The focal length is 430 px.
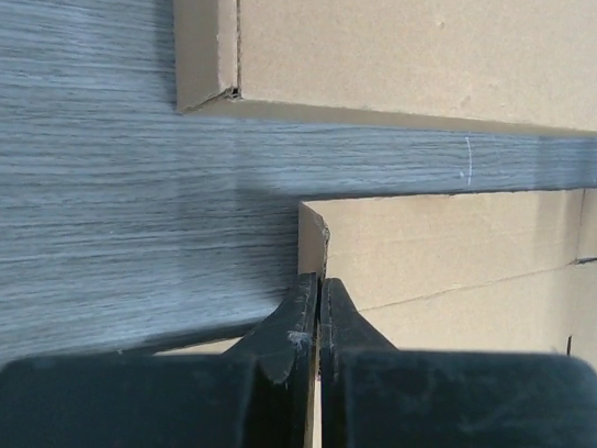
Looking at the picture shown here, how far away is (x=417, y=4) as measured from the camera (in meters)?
0.150

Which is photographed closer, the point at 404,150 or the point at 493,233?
the point at 404,150

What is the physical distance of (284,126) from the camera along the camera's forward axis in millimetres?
199

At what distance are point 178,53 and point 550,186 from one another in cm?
26.6

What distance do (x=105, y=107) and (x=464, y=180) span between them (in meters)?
0.198

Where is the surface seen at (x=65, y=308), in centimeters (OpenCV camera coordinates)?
(-8.8, 3.2, 16.6)

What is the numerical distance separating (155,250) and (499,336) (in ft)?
0.769

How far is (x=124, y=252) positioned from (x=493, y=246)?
0.219 meters

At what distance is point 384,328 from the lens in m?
0.237

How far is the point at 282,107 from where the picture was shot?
5.56 inches

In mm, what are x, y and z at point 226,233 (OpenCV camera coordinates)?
(-32, 4, 192)

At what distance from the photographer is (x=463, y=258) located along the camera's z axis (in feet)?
0.856

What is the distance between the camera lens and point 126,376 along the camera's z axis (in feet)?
0.113

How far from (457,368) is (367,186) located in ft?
0.640

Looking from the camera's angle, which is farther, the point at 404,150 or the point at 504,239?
the point at 504,239

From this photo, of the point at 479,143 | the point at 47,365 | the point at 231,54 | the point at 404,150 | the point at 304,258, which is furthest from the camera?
the point at 479,143

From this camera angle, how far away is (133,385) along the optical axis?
3.4 centimetres

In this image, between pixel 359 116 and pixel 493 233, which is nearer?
pixel 359 116

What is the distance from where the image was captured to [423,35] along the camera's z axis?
15.3cm

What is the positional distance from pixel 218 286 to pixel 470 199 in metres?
0.161

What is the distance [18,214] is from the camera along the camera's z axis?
0.156 metres

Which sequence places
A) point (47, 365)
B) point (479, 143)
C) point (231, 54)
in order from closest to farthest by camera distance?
point (47, 365), point (231, 54), point (479, 143)

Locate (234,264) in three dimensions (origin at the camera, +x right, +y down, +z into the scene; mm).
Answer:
(-29, 18, 196)
